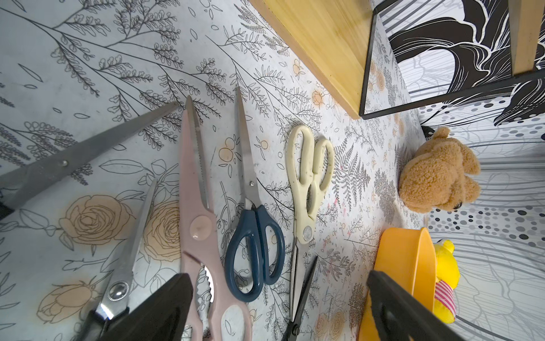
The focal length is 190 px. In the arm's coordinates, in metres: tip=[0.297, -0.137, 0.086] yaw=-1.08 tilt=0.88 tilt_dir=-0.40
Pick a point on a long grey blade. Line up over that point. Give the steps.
Long grey blade: pixel (192, 112)
Spot straight below the gripper: (214, 246)
Error right in the picture ≈ -0.017 m
Error up in the picture ≈ 0.092 m
Picture right, in the arm's axes = (cos(yaw), sin(yaw)) = (cos(-1.08), sin(-1.08)) = (0.471, -0.882)
Picture up, in the arm's axes = (-sin(yaw), cos(yaw)) = (0.882, 0.471)
Move = error right * picture right + error up * picture up = -0.017 * (0.471, -0.882) + 0.092 * (0.882, 0.471) = (0.073, 0.058) m
Target = tip + move = (0.297, -0.137) + (0.073, 0.058) = (0.370, -0.079) m
Length of the move = sqrt(0.073^2 + 0.058^2) = 0.093 m
Already lined up (within 0.02 m)? 0.093 >= 0.02, so no
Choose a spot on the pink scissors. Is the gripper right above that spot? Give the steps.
Pink scissors: pixel (197, 217)
Spot straight below the gripper: (214, 246)
Error right in the picture ≈ -0.013 m
Error up in the picture ≈ 0.022 m
Picture right, in the arm's axes = (cos(yaw), sin(yaw)) = (cos(-1.08), sin(-1.08)) = (0.471, -0.882)
Picture up, in the arm's axes = (-sin(yaw), cos(yaw)) = (0.882, 0.471)
Move = error right * picture right + error up * picture up = -0.013 * (0.471, -0.882) + 0.022 * (0.882, 0.471) = (0.013, 0.022) m
Target = tip + move = (0.297, -0.137) + (0.013, 0.022) = (0.310, -0.115) m
Length of the move = sqrt(0.013^2 + 0.022^2) = 0.026 m
Lined up (within 0.02 m)? 0.026 >= 0.02, so no
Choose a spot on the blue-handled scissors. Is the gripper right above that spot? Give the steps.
Blue-handled scissors: pixel (256, 219)
Spot straight below the gripper: (214, 246)
Error right in the picture ≈ 0.038 m
Error up in the picture ≈ 0.014 m
Picture right, in the arm's axes = (cos(yaw), sin(yaw)) = (cos(-1.08), sin(-1.08)) = (0.471, -0.882)
Picture up, in the arm's axes = (-sin(yaw), cos(yaw)) = (0.882, 0.471)
Move = error right * picture right + error up * picture up = 0.038 * (0.471, -0.882) + 0.014 * (0.882, 0.471) = (0.030, -0.027) m
Target = tip + move = (0.297, -0.137) + (0.030, -0.027) = (0.327, -0.164) m
Length of the move = sqrt(0.030^2 + (-0.027)^2) = 0.040 m
Lined up (within 0.02 m)? 0.040 >= 0.02, so no
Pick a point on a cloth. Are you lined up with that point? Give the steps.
Cloth: pixel (97, 60)
Spot straight below the gripper: (214, 246)
Error right in the picture ≈ -0.067 m
Error up in the picture ≈ 0.111 m
Picture right, in the arm's axes = (cos(yaw), sin(yaw)) = (cos(-1.08), sin(-1.08)) = (0.471, -0.882)
Picture up, in the arm's axes = (-sin(yaw), cos(yaw)) = (0.882, 0.471)
Move = error right * picture right + error up * picture up = -0.067 * (0.471, -0.882) + 0.111 * (0.882, 0.471) = (0.066, 0.111) m
Target = tip + move = (0.297, -0.137) + (0.066, 0.111) = (0.363, -0.026) m
Length of the move = sqrt(0.066^2 + 0.111^2) = 0.129 m
Lined up (within 0.02 m)? 0.129 >= 0.02, so no
